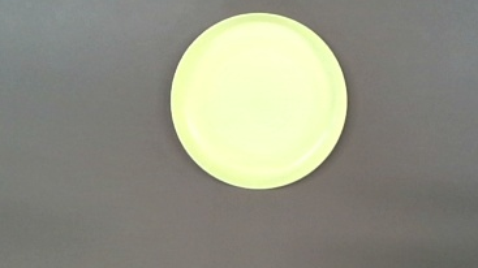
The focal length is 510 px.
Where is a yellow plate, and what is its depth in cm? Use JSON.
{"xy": [259, 99], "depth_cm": 54.3}
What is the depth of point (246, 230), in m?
0.574
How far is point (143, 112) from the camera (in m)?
0.558
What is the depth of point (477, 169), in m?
0.548
